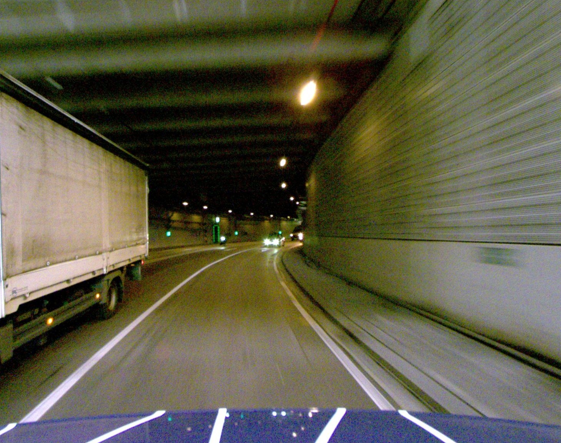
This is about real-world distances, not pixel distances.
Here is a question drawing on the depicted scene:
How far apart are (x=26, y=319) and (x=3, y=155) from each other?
73.5 inches

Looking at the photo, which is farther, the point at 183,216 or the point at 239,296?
the point at 183,216

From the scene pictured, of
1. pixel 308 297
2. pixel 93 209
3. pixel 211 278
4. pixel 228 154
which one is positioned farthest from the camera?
pixel 228 154

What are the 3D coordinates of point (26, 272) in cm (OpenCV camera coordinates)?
(-261, 52, 320)

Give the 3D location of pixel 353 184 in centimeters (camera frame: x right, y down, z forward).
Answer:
(186, -100, 1006)

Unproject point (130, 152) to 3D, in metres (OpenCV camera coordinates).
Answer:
(-5.99, -2.74, 13.18)

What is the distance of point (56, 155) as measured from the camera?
3878 millimetres

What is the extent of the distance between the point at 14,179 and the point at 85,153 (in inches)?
70.1

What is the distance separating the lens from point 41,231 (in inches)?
136

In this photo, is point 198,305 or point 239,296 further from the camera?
point 239,296

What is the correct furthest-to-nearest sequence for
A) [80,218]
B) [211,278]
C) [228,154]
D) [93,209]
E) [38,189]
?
[228,154] → [211,278] → [93,209] → [80,218] → [38,189]

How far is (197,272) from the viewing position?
46.3 feet

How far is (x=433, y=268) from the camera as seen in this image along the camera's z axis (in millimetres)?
6061

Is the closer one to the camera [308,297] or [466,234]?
[466,234]

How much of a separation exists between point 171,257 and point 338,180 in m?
13.7

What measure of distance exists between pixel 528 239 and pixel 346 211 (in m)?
6.58

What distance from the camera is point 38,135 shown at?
348 centimetres

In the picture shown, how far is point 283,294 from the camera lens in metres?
9.54

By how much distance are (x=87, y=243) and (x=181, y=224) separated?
3335 centimetres

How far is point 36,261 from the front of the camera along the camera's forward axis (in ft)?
11.1

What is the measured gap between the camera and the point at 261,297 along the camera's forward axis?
9.03 m

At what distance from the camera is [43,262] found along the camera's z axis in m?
3.51

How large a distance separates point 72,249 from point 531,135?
17.8 ft
